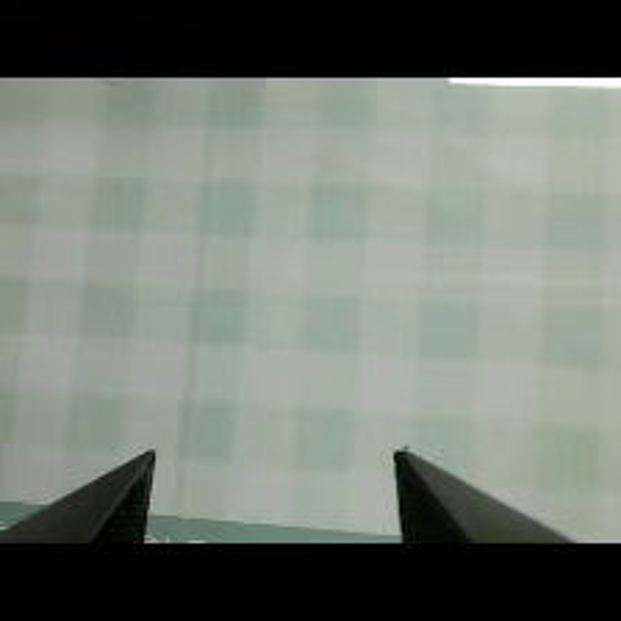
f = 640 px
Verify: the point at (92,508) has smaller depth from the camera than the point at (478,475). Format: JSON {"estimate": true}
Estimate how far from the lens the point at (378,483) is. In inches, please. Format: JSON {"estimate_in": 17.0}
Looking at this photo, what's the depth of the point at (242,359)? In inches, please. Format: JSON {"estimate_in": 17.7}
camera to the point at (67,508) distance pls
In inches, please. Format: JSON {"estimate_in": 5.8}
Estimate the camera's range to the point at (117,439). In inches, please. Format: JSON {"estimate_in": 17.7}
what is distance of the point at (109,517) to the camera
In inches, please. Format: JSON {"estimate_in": 5.9}
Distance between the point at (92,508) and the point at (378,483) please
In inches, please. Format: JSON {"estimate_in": 12.2}
